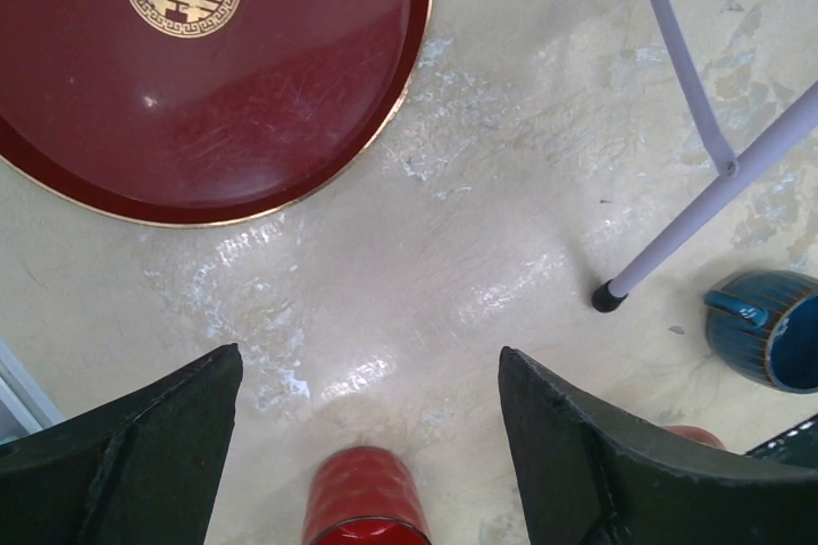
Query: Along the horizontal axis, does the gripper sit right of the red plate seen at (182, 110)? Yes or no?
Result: yes
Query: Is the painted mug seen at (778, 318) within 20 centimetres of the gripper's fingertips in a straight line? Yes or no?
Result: no
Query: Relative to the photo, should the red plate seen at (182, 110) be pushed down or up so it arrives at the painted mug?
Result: down
